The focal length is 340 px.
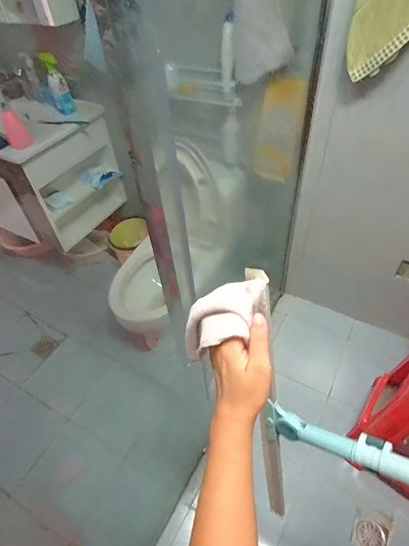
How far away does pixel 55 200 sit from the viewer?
1.601 metres

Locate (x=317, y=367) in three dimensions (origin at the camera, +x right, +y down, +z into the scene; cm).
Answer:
(55.1, 46.0, 165.2)

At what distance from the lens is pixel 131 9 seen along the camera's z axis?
1.125 meters

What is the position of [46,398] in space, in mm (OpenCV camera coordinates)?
(-734, 582, 1576)

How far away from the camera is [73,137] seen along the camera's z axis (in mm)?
1554

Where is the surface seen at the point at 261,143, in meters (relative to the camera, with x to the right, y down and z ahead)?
(0.205, -0.463, 1.213)

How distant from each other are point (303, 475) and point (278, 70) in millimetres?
1323

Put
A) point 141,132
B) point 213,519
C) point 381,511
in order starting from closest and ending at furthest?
1. point 213,519
2. point 381,511
3. point 141,132

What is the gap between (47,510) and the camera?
1.398m

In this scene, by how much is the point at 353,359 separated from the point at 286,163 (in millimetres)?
983

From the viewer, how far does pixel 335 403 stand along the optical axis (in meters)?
1.601

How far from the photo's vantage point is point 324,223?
142.6cm

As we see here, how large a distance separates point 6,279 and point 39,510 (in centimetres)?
124.2

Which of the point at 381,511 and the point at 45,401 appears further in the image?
the point at 45,401

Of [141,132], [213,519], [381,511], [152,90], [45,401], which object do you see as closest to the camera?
[213,519]

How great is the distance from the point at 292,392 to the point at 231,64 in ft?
4.612

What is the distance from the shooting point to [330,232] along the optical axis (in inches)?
57.10

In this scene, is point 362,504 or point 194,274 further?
point 194,274

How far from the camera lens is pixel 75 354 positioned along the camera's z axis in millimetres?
1704

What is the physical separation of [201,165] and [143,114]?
1.254ft

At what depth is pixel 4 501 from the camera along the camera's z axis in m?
1.331

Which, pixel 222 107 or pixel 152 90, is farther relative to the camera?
pixel 152 90

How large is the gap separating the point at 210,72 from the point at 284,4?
0.294m
